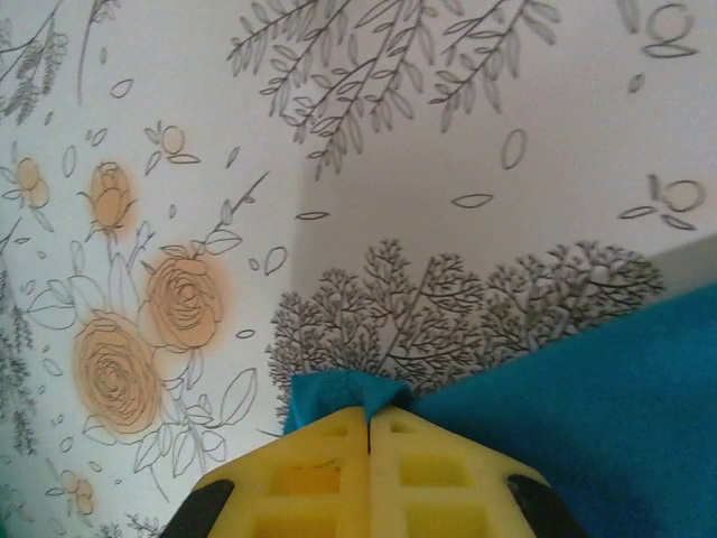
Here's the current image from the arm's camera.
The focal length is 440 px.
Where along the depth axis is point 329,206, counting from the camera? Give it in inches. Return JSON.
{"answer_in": 3.9}
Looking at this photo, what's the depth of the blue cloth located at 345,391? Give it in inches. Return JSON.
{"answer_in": 4.0}
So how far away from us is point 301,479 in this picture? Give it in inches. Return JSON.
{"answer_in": 2.9}
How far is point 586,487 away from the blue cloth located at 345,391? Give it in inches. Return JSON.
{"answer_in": 2.1}
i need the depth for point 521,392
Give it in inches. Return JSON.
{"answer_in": 3.4}
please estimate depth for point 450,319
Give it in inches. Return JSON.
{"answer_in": 3.6}
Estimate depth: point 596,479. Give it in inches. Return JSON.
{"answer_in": 3.2}
